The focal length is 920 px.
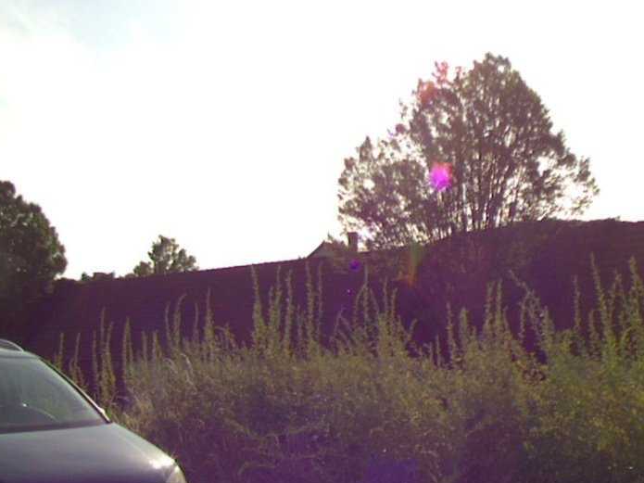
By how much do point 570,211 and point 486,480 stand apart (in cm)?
2325

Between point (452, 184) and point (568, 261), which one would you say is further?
point (568, 261)

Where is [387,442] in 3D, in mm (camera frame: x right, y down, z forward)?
(520, 1540, 7175)

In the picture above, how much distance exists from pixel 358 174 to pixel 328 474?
74.2ft

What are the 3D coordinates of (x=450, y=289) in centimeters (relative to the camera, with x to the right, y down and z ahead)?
(387, 141, 2777)

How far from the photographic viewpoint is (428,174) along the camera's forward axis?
28.5 m

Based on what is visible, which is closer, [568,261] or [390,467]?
[390,467]

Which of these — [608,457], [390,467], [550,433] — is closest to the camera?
[608,457]

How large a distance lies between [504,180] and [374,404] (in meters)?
20.1

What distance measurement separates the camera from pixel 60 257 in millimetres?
50898

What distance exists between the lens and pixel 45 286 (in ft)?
157

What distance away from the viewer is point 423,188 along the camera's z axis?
2831 cm

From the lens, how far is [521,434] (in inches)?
259

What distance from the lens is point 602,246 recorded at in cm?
2923

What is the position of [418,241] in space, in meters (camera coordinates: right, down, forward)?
(2.76, 0.03, 26.58)

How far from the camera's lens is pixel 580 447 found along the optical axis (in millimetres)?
6095

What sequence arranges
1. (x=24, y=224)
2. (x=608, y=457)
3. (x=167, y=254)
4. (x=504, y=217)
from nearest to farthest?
(x=608, y=457)
(x=504, y=217)
(x=24, y=224)
(x=167, y=254)

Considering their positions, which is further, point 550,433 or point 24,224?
point 24,224

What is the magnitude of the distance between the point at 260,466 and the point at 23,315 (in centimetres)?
4285

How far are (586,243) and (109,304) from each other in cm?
2528

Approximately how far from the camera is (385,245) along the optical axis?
26646 mm

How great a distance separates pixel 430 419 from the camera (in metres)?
7.29

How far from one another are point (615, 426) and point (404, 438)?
5.28 ft
